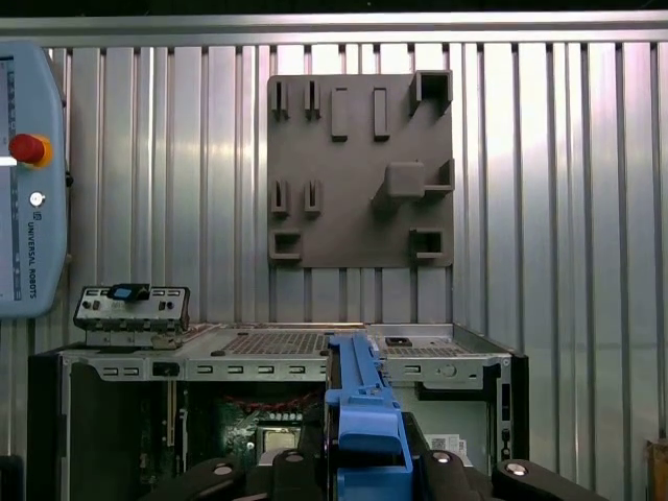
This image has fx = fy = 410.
From the lens, pixel (323,324) is about 44.8 cm away.
Measured from the camera, the farther of pixel (629,360) and pixel (416,396) is pixel (629,360).
The distance between the lens and pixel (494,332) is 46.4 cm.
